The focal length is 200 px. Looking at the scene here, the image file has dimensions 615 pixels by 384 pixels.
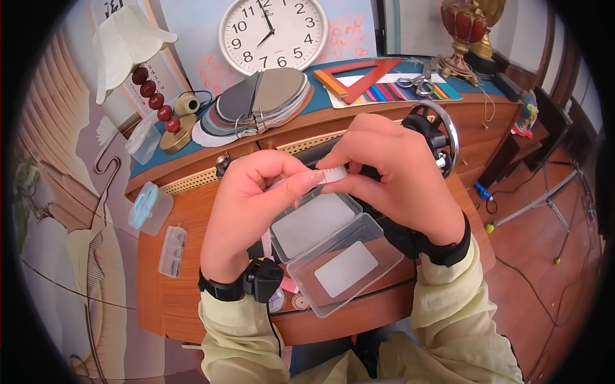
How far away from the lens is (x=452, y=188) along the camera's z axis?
1.221ft

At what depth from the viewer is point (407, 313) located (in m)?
0.272

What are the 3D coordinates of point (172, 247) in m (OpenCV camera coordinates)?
(-0.356, 0.141, 0.390)

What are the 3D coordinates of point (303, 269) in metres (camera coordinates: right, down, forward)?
(-0.018, 0.147, 0.347)

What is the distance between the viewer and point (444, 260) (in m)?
0.151

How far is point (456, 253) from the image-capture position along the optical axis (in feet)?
0.484

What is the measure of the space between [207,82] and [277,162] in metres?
0.587

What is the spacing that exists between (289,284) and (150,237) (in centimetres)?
46.7

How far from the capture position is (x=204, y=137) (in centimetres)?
43.6

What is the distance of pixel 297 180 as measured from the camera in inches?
6.47

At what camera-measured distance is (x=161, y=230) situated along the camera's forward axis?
0.441m

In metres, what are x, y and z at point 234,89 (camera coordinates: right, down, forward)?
(-0.218, -0.282, 0.458)

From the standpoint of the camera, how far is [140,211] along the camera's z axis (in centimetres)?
38.6

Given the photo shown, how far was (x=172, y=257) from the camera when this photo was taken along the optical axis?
0.376m
